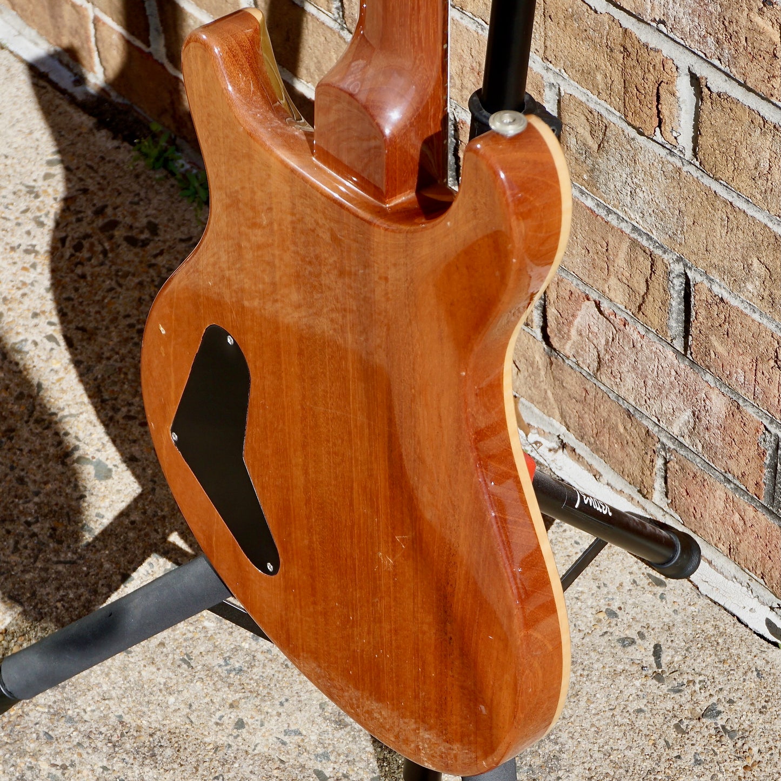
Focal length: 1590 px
I need the depth offset of the black metal stand tube at pixel x=619, y=527 relative to the electric guitar at pixel x=366, y=382, please.
8.1 inches

which is deeper the red brick at pixel x=658, y=384 or the point at x=425, y=598
the red brick at pixel x=658, y=384

How far apart are the red brick at pixel x=658, y=384 and the black metal stand tube at pixel x=619, y=527 in real space, point to point?
5.2 inches

